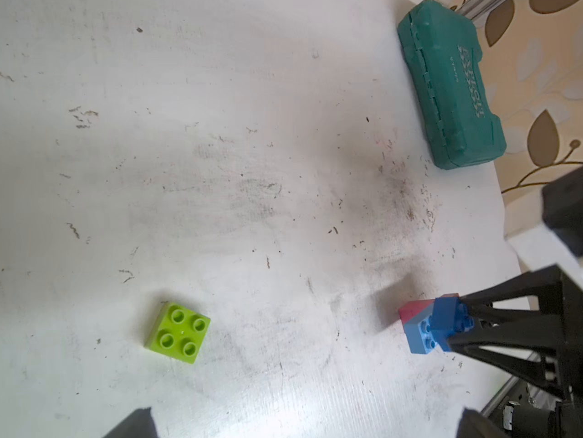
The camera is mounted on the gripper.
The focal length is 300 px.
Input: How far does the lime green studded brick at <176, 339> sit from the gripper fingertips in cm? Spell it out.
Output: Fourteen centimetres.
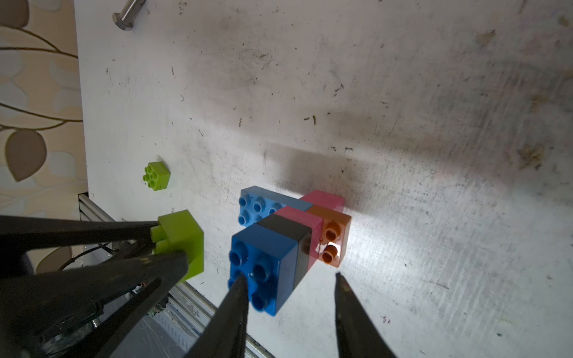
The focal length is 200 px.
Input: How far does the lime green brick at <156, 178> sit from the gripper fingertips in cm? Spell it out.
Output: Thirty centimetres.
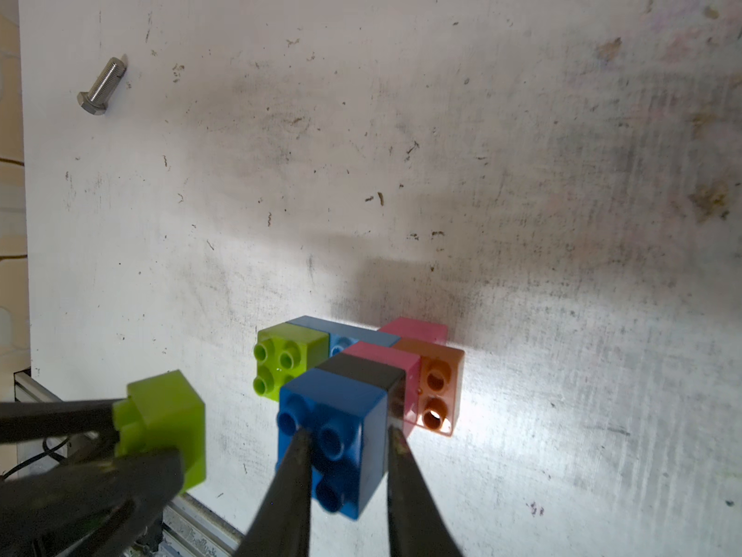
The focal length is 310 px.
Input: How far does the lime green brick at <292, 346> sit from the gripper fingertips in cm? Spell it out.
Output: Eight centimetres.
